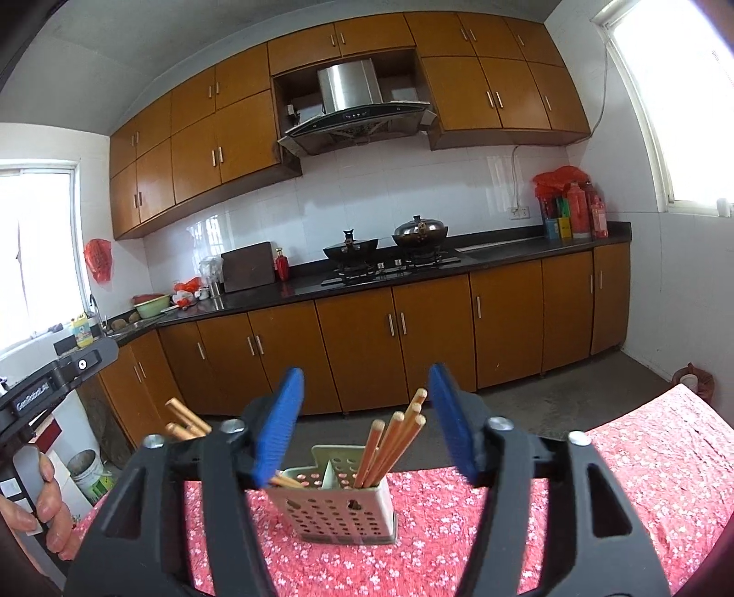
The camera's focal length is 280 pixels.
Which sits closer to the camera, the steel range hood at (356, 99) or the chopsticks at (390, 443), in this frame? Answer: The chopsticks.
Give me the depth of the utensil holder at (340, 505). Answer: 24 cm.
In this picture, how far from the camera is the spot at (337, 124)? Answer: 130 cm.
